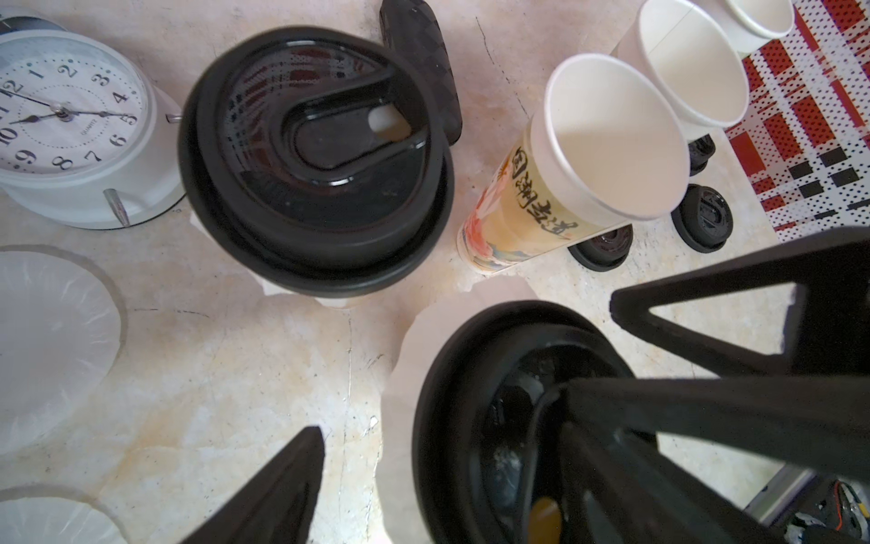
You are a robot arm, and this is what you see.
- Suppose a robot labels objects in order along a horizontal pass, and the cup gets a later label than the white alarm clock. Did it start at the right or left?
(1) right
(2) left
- (2)
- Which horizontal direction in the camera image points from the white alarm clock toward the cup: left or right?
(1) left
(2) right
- (2)
